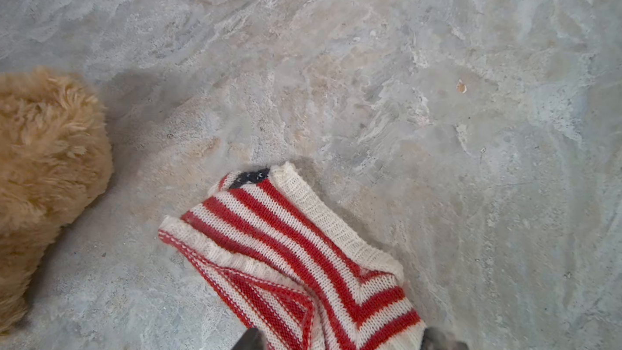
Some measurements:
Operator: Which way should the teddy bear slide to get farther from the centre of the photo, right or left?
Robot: Left
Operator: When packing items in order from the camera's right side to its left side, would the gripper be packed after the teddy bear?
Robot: No
